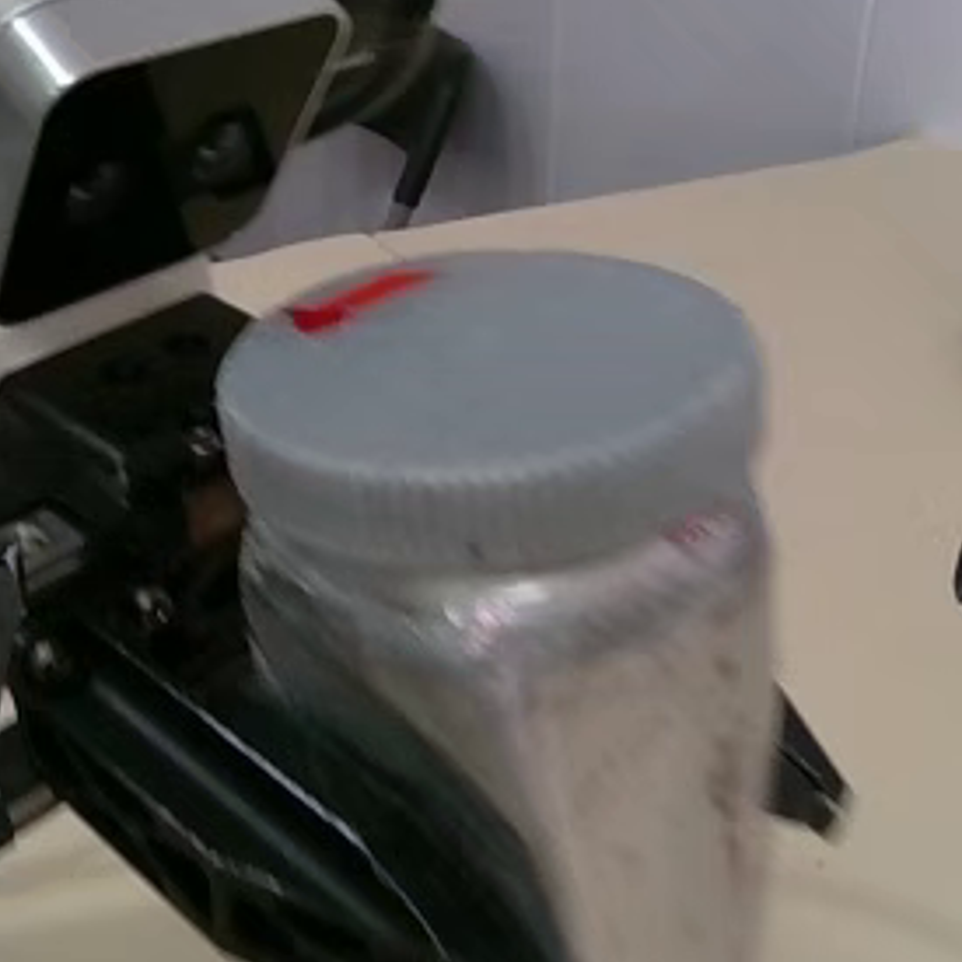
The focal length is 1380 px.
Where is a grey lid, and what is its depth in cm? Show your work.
Pixel: (470, 407)
Edges: (222, 411), (760, 411)
Size in the image = 760 − 222 = 538 px
Real size ≈ 4.7 cm
Distance from the camera = focal length × real size / size in the image = 1380 × 4.7 / 538 = 12.1 cm
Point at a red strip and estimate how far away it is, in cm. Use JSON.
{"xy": [341, 309], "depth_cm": 14.2}
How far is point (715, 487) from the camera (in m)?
0.117
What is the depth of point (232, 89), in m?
0.148
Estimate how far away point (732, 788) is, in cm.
13.1
